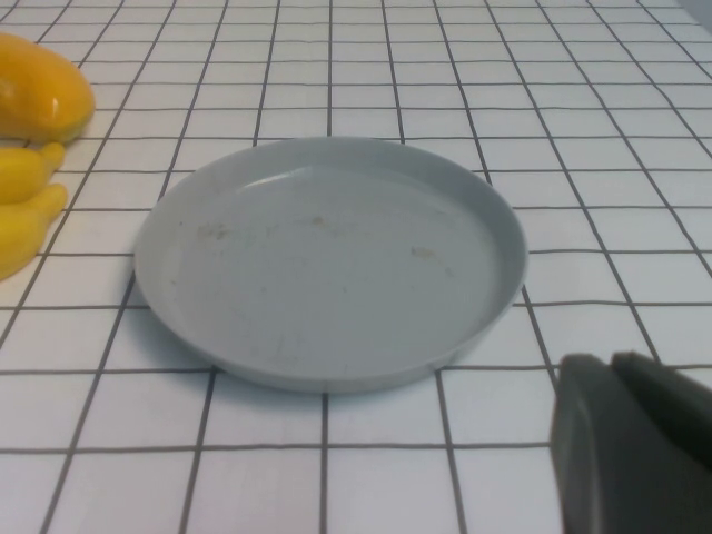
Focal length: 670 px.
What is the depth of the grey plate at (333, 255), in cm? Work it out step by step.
Physical span: about 19.0 cm
Edges: (135, 265), (526, 265)
Span in the image = 526 - 135 = 391 px
Distance = focal length * physical span / span in the image = 670 * 19.0 / 391 = 32.6 cm
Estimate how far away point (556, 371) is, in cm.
30.3
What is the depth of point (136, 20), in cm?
61.0
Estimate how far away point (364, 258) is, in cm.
35.8
